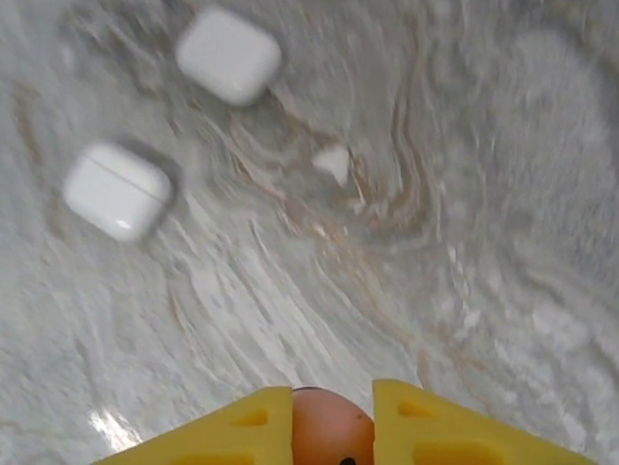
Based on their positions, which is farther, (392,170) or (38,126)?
(38,126)

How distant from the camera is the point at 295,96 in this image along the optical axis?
313mm

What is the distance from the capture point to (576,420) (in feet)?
0.78

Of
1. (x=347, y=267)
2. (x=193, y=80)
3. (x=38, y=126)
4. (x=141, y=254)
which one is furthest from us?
(x=38, y=126)

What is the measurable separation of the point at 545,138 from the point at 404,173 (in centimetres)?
7.1

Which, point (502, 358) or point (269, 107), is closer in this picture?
point (502, 358)

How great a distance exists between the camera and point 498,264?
26.1 centimetres

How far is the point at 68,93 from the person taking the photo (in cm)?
35.7

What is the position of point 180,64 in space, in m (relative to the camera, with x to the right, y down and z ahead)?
(-0.075, -0.097, 0.324)

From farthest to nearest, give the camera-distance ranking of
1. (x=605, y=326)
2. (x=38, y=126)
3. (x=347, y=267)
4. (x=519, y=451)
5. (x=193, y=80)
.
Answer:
(x=38, y=126) > (x=193, y=80) > (x=347, y=267) > (x=605, y=326) > (x=519, y=451)

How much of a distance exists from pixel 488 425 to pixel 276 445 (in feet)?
0.09

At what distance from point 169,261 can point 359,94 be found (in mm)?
136

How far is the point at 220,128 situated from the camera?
320 mm

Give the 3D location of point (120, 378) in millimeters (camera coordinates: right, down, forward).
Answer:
(-97, 74, 296)

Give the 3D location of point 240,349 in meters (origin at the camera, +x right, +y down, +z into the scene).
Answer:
(-0.034, 0.057, 0.284)

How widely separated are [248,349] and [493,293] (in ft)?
0.40

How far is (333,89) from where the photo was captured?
12.11 inches

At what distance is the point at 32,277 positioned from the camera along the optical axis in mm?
328

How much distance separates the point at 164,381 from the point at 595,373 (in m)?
0.20

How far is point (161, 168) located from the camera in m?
0.32

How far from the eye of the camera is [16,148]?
35.6cm

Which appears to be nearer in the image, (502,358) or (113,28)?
(502,358)

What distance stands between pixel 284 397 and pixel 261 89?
0.817 ft
